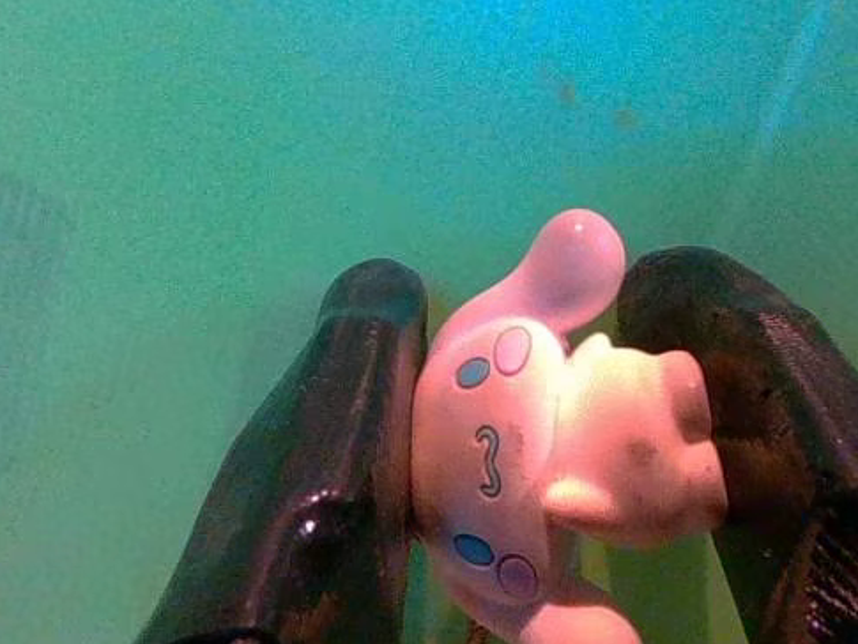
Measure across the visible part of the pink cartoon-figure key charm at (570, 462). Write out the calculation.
True span: about 3.6 cm
Edge pixels: (427, 550), (703, 381)
Span in the image = sqrt((703 - 427)^2 + (550 - 381)^2) = 324 px
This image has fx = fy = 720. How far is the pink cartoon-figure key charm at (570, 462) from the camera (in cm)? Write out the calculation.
Depth = focal length * true span / span in the image = 720 * 3.6 / 324 = 8.0 cm
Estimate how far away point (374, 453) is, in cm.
6.6
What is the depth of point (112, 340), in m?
0.124
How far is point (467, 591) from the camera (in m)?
0.081
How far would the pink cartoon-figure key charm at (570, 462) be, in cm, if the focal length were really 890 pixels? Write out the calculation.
Depth = focal length * true span / span in the image = 890 * 3.6 / 324 = 9.9 cm
